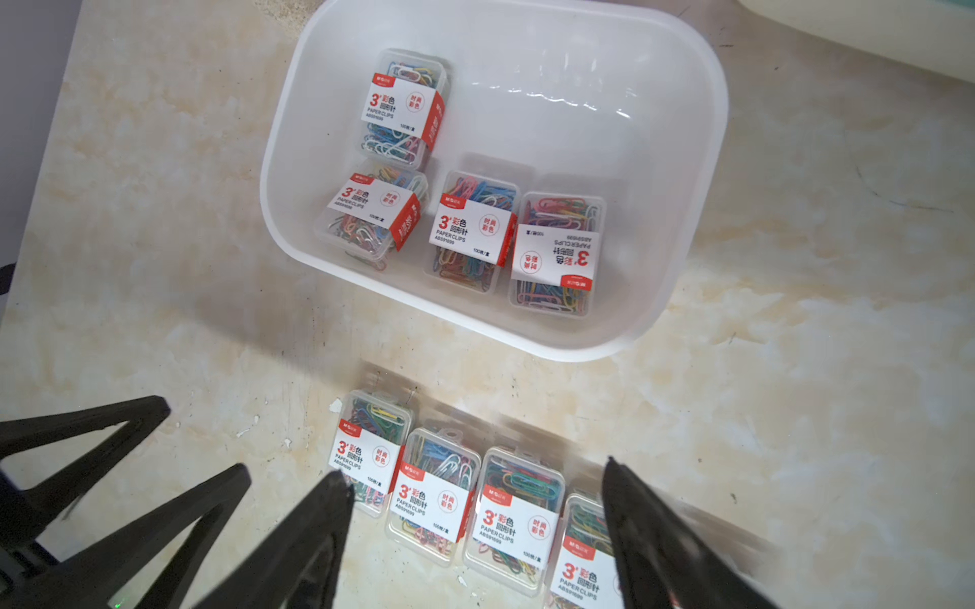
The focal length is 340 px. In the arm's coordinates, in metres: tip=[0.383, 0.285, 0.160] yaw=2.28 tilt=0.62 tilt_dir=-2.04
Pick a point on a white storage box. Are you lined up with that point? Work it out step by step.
White storage box: pixel (587, 106)
Going straight down, the gripper lands at: (535, 398)
Gap right in the picture: about 0.039 m
Gap up in the picture: about 0.183 m
Picture right, in the arm's axes = (cos(yaw), sin(yaw)) = (cos(2.28), sin(2.28)) = (-0.651, 0.759)
Picture up, in the arm's axes = (-sin(yaw), cos(yaw)) = (-0.759, -0.651)
Move = gap right * picture right + gap up * picture up = 0.039 * (-0.651, 0.759) + 0.183 * (-0.759, -0.651) = (-0.164, -0.090) m
Target = tip + move = (0.383, 0.285) + (-0.164, -0.090) = (0.219, 0.195) m
Length of the move = sqrt((-0.164)^2 + (-0.090)^2) = 0.187 m
Lined up (within 0.02 m)? 0.187 >= 0.02, so no
